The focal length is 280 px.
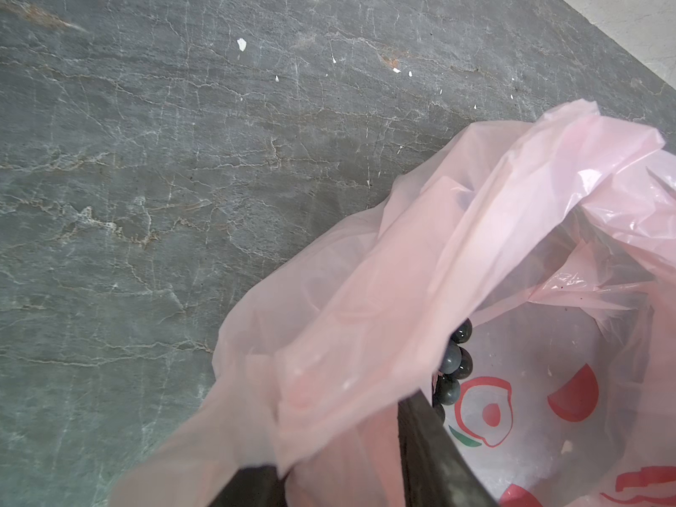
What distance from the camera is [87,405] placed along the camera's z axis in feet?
0.48

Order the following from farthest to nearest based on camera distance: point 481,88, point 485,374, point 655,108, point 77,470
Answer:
point 655,108 → point 481,88 → point 485,374 → point 77,470

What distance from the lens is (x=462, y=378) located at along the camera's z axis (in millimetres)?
186

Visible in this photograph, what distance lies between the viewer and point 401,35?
260 millimetres

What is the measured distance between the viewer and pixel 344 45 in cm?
23.9

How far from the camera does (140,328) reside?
6.27 inches

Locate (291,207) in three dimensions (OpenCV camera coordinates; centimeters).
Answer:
(-3.1, -3.0, 19.5)

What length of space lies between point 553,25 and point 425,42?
228 mm

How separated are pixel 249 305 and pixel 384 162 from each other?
0.14 meters

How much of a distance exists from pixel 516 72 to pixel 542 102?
0.142 ft

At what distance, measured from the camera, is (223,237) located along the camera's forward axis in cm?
18.0

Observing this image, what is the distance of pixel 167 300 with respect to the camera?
16.5 centimetres

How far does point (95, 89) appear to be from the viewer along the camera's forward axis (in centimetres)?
17.8

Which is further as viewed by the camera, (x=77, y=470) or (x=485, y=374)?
(x=485, y=374)

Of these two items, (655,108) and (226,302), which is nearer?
(226,302)

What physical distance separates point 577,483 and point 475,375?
9.8 centimetres

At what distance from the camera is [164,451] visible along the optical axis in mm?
148

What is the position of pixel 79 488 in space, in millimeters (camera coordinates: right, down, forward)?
(-117, 100, 140)

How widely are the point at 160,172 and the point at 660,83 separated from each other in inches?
26.41

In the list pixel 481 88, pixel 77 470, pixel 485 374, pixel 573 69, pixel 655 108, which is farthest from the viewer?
pixel 655 108

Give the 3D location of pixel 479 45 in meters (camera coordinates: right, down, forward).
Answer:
(0.153, -0.210, 0.290)

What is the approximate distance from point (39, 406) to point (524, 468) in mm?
285
